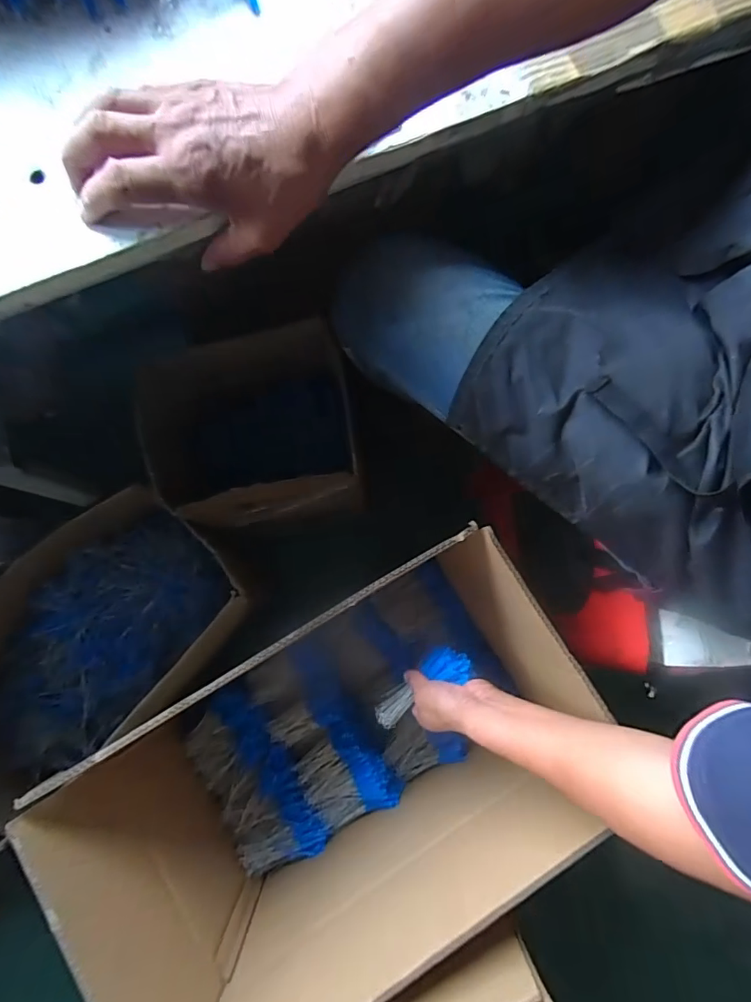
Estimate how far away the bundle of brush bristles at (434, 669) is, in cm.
61.3
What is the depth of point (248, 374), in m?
0.653
